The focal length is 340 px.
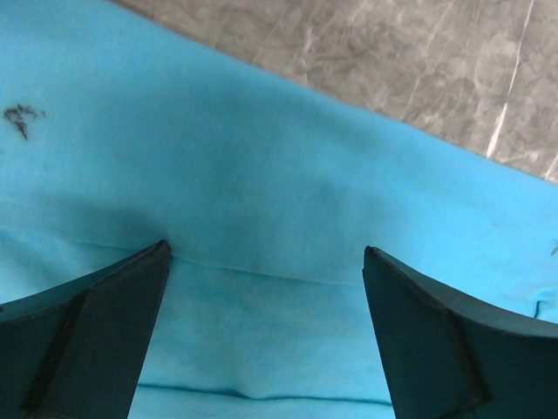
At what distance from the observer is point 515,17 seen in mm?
185

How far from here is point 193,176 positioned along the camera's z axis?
148 millimetres

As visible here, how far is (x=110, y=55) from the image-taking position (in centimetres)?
12.7

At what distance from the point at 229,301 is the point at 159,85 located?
0.338ft

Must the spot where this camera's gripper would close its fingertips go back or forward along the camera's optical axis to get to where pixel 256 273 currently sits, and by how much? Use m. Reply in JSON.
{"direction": "forward", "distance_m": 0.021}

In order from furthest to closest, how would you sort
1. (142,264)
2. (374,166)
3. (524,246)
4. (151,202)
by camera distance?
(524,246), (374,166), (151,202), (142,264)

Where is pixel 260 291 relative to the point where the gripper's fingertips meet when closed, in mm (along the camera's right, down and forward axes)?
(-3, 23, 24)

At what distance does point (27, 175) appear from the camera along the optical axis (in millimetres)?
128

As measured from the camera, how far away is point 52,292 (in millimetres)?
91

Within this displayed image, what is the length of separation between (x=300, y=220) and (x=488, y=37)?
5.63 inches

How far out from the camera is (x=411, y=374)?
0.10 meters

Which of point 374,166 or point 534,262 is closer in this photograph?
point 374,166

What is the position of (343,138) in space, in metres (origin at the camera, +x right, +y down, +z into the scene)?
(0.032, -0.036, 0.168)

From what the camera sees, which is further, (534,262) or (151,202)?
(534,262)

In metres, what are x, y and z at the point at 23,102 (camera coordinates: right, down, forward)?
(-0.092, -0.039, 0.122)

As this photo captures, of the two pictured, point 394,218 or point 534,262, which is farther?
point 534,262

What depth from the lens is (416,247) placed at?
0.20m

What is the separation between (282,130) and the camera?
157mm

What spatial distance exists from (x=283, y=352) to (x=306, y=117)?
12.5 cm

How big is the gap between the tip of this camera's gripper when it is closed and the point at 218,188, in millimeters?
35

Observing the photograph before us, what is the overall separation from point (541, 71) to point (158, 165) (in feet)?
0.74

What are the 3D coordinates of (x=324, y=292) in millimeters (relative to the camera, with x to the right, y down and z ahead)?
(26, 44, 187)

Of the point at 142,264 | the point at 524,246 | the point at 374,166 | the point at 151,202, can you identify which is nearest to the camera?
the point at 142,264

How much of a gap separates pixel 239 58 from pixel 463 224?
0.16 m

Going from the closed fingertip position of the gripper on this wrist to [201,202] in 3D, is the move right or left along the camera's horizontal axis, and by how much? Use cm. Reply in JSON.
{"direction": "left", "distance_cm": 2.8}

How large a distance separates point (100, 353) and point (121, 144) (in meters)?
0.08

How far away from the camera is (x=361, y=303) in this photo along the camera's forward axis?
0.20 meters
